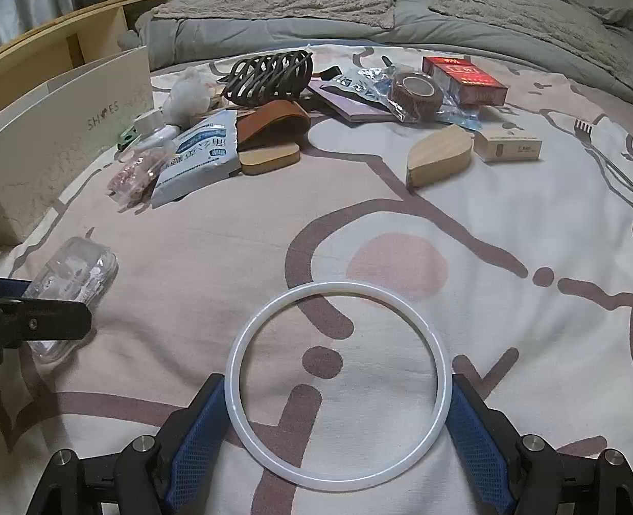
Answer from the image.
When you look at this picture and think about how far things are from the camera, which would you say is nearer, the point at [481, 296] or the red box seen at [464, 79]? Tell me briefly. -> The closer one is the point at [481, 296].
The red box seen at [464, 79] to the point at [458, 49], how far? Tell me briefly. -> Somewhere around 578 millimeters.
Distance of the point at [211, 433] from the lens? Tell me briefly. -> Maybe 83 millimeters.
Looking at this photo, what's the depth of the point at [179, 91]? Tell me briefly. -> It's 258 millimeters away.
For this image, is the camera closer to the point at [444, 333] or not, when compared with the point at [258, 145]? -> Yes.
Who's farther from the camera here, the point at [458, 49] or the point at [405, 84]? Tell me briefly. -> The point at [458, 49] is farther.
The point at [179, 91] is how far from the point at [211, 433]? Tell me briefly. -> I get 297 millimeters.
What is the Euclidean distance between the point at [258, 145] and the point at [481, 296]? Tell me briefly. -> Somewhere around 175 millimeters.
